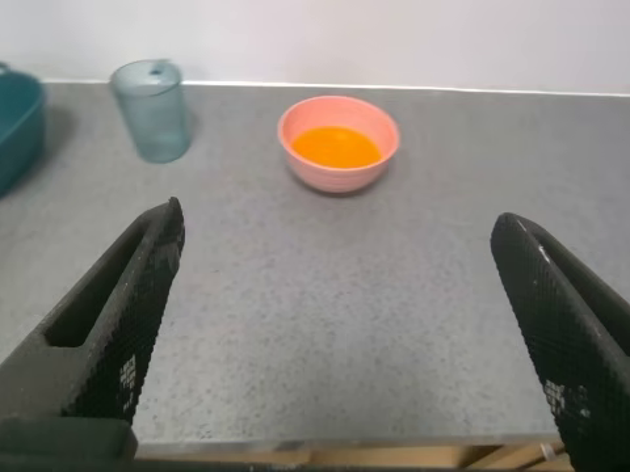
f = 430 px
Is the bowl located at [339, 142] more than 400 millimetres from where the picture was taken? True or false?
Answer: true
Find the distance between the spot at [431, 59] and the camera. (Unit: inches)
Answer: roughly 27.3 inches
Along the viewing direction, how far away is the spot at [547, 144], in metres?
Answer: roughly 0.652 metres
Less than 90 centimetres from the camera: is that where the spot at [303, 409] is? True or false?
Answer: true
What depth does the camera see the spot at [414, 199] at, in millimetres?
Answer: roughly 560 millimetres
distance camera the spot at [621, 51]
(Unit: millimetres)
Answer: roughly 698 millimetres
